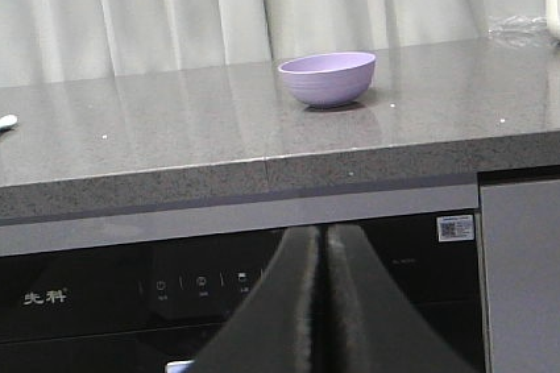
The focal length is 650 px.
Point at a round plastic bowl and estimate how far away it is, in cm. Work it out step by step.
Location: (330, 79)
Opposite edges: (285, 84), (371, 76)
Apparent size = √((371 − 285)² + (84 − 76)²) = 86 px
Physical size ≈ 11.5 cm
Distance from the camera = focal length × physical size / apparent size = 650 × 11.5 / 86 = 86.9 cm
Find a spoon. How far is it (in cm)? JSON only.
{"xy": [7, 121], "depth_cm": 97.6}
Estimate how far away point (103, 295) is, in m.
0.767
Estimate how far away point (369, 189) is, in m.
0.720
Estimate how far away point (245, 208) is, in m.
0.731
